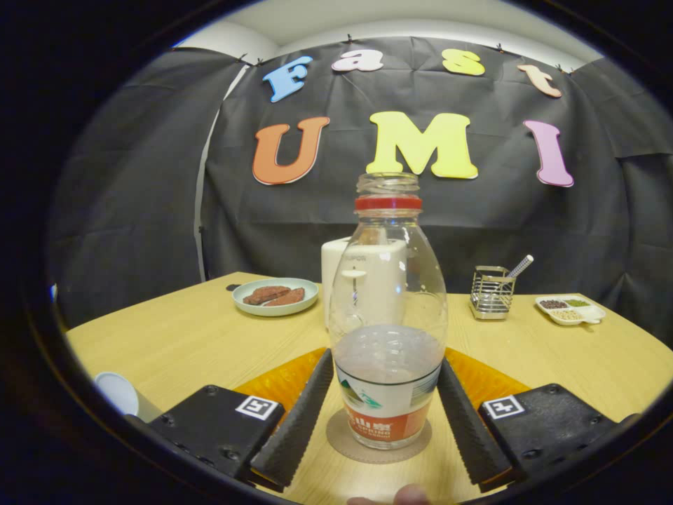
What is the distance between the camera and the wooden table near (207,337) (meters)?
0.341 meters

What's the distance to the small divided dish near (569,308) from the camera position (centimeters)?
28.9 centimeters

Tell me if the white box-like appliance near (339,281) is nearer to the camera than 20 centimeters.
yep

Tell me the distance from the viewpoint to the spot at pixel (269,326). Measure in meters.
0.390 meters

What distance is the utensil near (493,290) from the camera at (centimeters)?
34.6 centimeters

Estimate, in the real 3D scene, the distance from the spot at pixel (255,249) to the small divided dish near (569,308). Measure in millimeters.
995 millimeters

